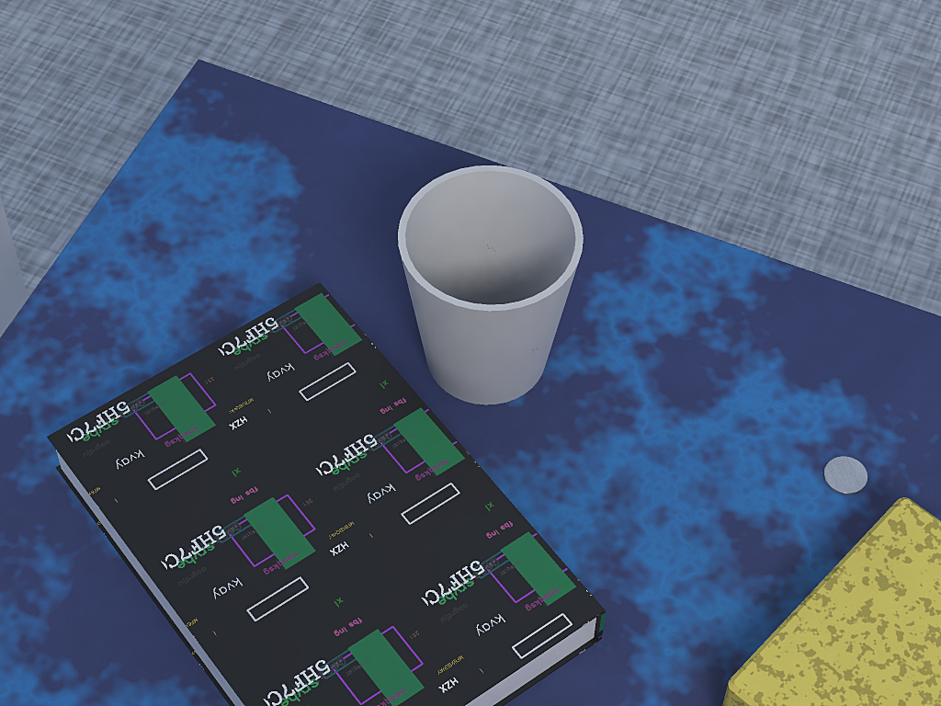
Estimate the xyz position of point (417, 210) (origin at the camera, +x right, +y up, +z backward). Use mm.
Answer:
(-21, 58, -826)

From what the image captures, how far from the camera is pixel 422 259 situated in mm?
845

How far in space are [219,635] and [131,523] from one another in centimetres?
6.2

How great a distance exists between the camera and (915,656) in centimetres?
75.9

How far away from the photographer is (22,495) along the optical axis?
32.98 inches

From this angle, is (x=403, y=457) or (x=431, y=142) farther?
(x=431, y=142)

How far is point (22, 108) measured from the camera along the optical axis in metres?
1.81

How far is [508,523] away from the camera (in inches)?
31.69

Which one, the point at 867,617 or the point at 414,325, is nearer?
the point at 867,617

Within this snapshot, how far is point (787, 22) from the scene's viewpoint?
188.7 cm

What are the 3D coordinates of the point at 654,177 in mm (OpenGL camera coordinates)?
(160, 152, -1777)

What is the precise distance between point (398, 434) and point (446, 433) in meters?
0.02

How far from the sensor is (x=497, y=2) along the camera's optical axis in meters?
1.90

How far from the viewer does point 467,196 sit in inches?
33.14

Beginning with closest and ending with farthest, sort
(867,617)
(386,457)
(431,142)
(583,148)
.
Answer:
(867,617)
(386,457)
(431,142)
(583,148)

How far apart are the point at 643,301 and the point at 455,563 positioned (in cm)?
16.9

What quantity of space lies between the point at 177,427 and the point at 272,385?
4.2cm

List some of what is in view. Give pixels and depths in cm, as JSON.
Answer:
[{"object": "book", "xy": [323, 526], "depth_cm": 80.3}]
